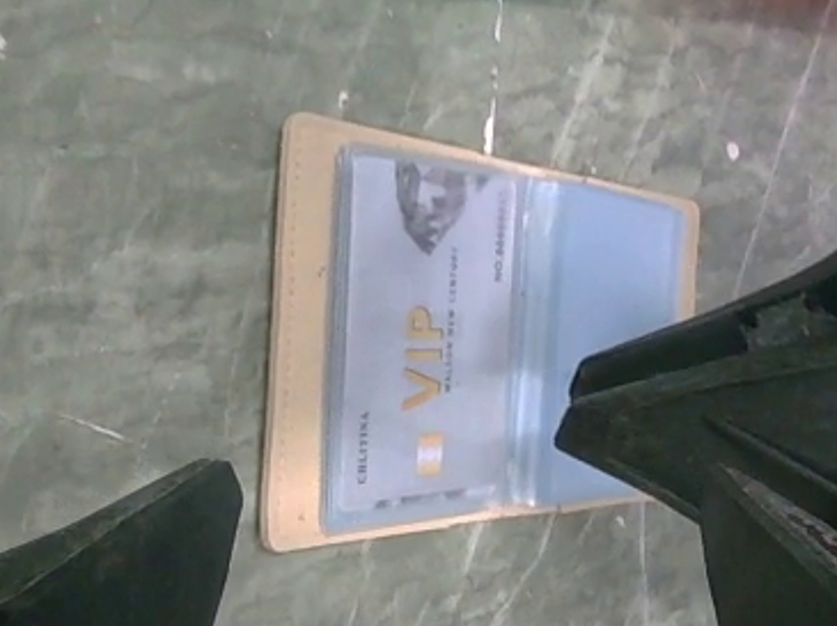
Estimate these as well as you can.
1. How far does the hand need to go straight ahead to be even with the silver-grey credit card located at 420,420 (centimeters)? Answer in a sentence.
Looking down the gripper's axis, the fingertips are behind the silver-grey credit card located at 420,420 by 6.6 cm.
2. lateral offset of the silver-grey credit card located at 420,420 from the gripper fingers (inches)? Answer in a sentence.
For the fingers to line up with the silver-grey credit card located at 420,420, the hand should shift 1.0 in left.
